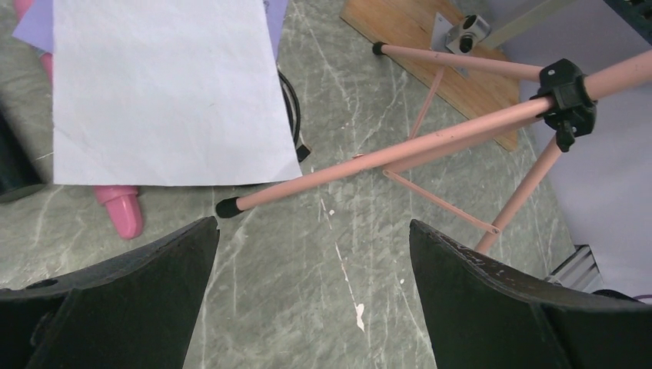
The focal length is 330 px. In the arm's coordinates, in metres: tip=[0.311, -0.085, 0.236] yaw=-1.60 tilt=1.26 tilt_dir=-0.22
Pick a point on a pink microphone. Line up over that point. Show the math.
Pink microphone: pixel (116, 196)
Spot straight below the gripper: (207, 262)
Offset right in the picture: about -0.087 m
Offset up in the picture: about 0.047 m
Picture right, in the arm's axes = (cos(yaw), sin(yaw)) = (cos(-1.60), sin(-1.60)) = (-0.029, -1.000)
Picture up, in the arm's axes = (-sin(yaw), cos(yaw)) = (1.000, -0.029)
Move = offset right * picture right + offset up * picture up = -0.087 * (-0.029, -1.000) + 0.047 * (1.000, -0.029) = (0.050, 0.086) m
Target = tip + move = (0.311, -0.085) + (0.050, 0.086) = (0.361, 0.001) m
Distance to move = sqrt(0.050^2 + 0.086^2) = 0.099 m
Lined up before moving (within 0.02 m)? 0.099 >= 0.02, so no
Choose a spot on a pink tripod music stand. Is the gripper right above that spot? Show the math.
Pink tripod music stand: pixel (628, 73)
Spot straight below the gripper: (207, 262)
Offset right in the picture: about 0.208 m
Offset up in the picture: about 0.118 m
Picture right, in the arm's axes = (cos(yaw), sin(yaw)) = (cos(-1.60), sin(-1.60)) = (-0.029, -1.000)
Picture up, in the arm's axes = (-sin(yaw), cos(yaw)) = (1.000, -0.029)
Move = offset right * picture right + offset up * picture up = 0.208 * (-0.029, -1.000) + 0.118 * (1.000, -0.029) = (0.112, -0.211) m
Target = tip + move = (0.311, -0.085) + (0.112, -0.211) = (0.423, -0.296) m
Distance to move = sqrt(0.112^2 + (-0.211)^2) = 0.239 m
Lined up (within 0.02 m)? 0.239 >= 0.02, so no
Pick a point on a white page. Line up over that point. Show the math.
White page: pixel (168, 111)
Spot straight below the gripper: (207, 262)
Offset right in the picture: about -0.060 m
Offset up in the picture: about 0.130 m
Picture right, in the arm's axes = (cos(yaw), sin(yaw)) = (cos(-1.60), sin(-1.60)) = (-0.029, -1.000)
Picture up, in the arm's axes = (-sin(yaw), cos(yaw)) = (1.000, -0.029)
Move = offset right * picture right + offset up * picture up = -0.060 * (-0.029, -1.000) + 0.130 * (1.000, -0.029) = (0.132, 0.056) m
Target = tip + move = (0.311, -0.085) + (0.132, 0.056) = (0.443, -0.029) m
Distance to move = sqrt(0.132^2 + 0.056^2) = 0.143 m
Lined up before moving (within 0.02 m)? 0.143 >= 0.02, so no
